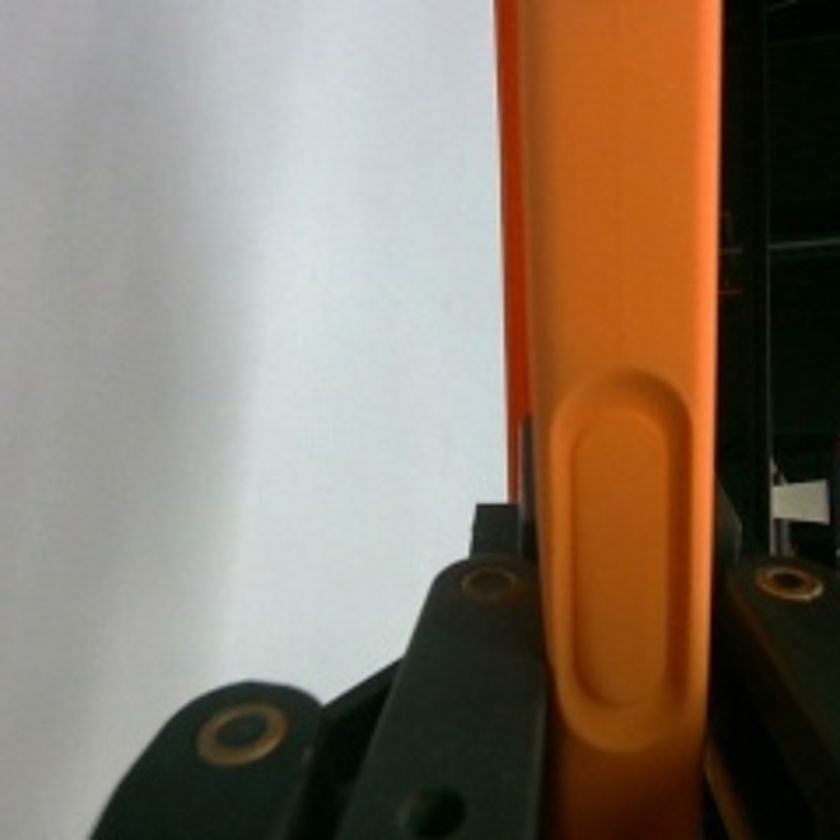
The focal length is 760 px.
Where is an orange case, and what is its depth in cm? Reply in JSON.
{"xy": [621, 57], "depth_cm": 5.0}
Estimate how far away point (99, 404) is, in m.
0.167
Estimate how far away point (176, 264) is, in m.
0.189
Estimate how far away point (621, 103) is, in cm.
5.1
